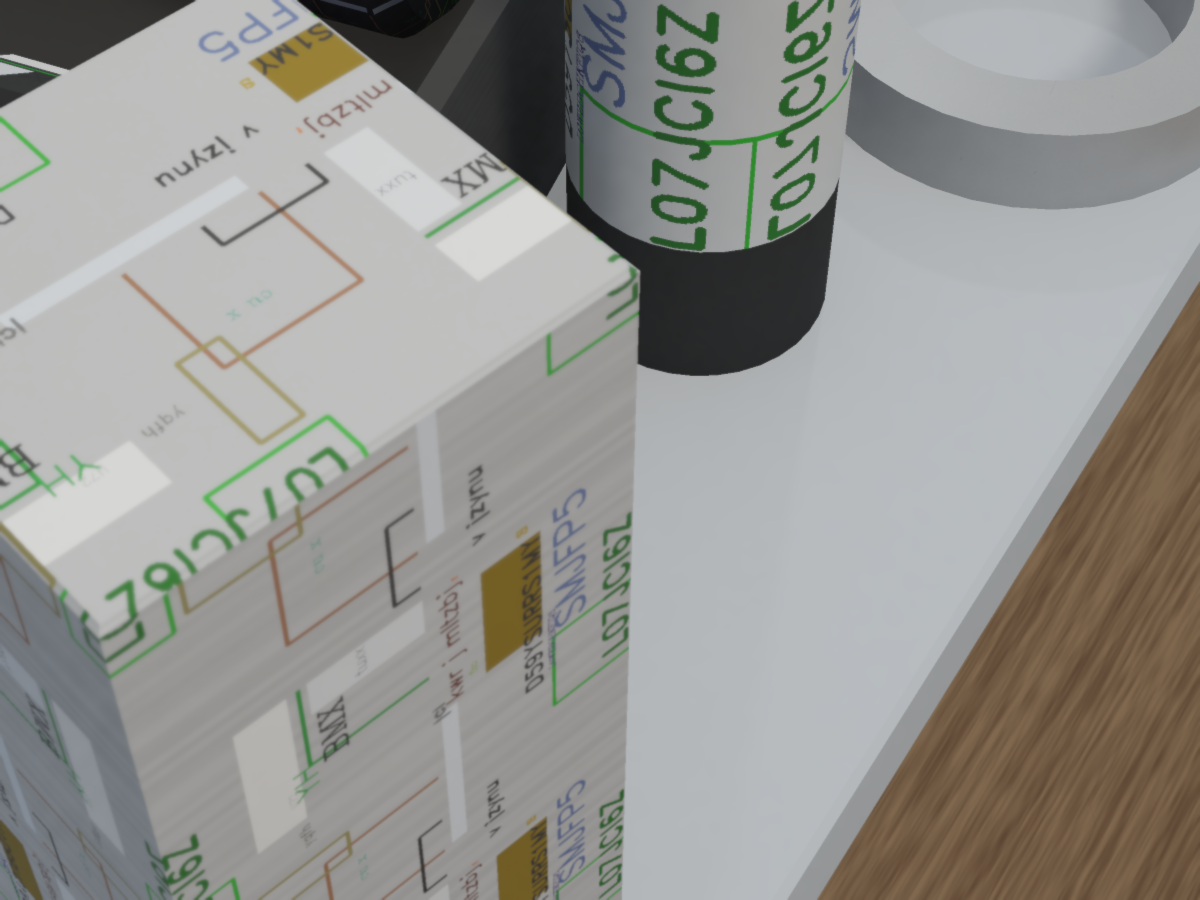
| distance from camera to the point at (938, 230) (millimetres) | 553 |
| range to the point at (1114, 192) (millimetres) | 556 |
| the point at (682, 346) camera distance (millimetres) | 517 |
